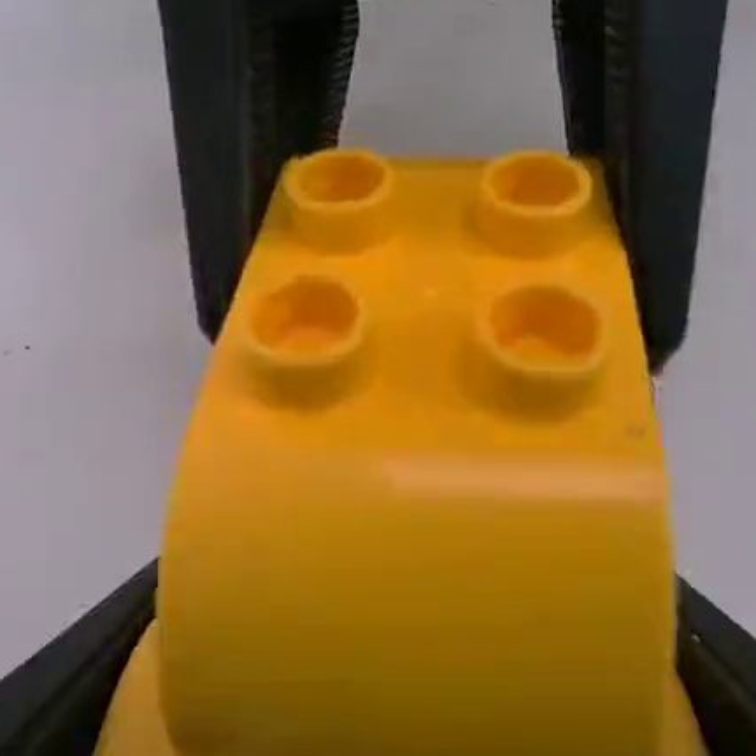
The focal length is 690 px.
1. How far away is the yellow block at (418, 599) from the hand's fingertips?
52 mm.
